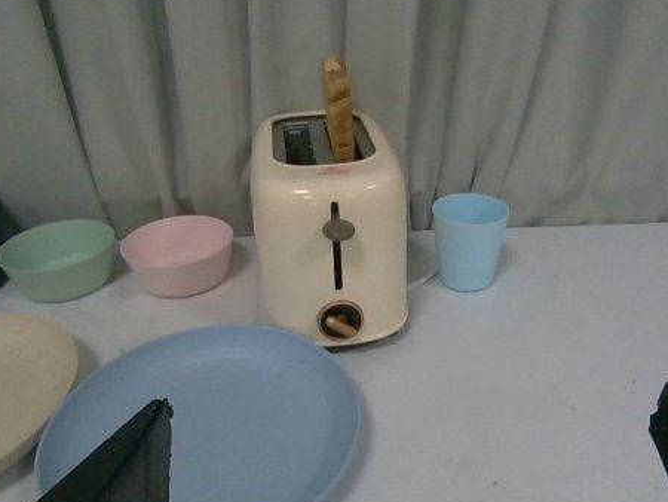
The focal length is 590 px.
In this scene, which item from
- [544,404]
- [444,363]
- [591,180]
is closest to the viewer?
[544,404]

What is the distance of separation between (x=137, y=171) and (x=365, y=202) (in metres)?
0.337

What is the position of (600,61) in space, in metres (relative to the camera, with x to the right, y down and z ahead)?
(0.281, -0.199, 0.623)

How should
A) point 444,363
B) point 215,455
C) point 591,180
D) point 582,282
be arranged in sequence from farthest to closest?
1. point 591,180
2. point 582,282
3. point 444,363
4. point 215,455

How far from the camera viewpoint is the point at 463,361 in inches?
20.27

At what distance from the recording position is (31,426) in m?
0.445

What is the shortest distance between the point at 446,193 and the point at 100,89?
1.302 ft

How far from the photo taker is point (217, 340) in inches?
20.52

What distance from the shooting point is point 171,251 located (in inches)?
26.75

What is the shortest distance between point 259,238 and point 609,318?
13.54 inches

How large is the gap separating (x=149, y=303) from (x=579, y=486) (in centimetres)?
43.1

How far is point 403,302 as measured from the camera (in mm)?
528

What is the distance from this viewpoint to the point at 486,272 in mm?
601

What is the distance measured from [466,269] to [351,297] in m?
0.158

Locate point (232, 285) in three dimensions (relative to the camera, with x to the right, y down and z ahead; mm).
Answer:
(-109, 38, 634)

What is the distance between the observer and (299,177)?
1.540 feet

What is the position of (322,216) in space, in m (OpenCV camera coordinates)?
(-0.009, -0.027, 0.462)

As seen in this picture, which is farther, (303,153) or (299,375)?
(303,153)

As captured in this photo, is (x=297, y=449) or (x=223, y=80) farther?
(x=223, y=80)

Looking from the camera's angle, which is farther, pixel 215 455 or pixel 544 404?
pixel 544 404

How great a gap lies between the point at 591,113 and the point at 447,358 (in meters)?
0.336

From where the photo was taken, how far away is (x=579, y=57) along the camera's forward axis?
61.1cm

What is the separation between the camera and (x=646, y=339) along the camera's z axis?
0.536m
